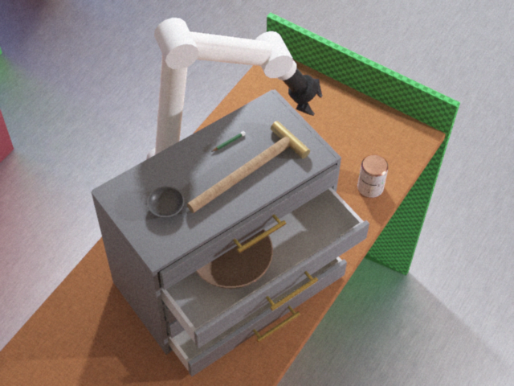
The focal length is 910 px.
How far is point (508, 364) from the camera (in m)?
3.182
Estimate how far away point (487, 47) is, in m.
4.035
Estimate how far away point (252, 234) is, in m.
2.071
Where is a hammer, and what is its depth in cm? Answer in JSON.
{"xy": [252, 165], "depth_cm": 206.1}
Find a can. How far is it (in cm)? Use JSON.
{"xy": [373, 175], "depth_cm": 246.1}
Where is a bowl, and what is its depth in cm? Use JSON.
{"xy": [165, 202], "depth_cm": 202.5}
